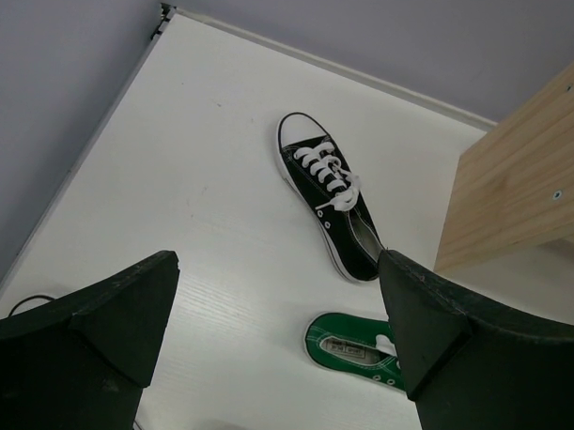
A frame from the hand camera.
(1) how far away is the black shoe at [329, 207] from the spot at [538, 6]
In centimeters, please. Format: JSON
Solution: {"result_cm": 34.4}
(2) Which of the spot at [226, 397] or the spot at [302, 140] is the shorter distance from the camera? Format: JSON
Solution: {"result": "spot at [226, 397]"}
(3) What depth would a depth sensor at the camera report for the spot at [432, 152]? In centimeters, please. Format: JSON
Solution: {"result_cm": 56.4}
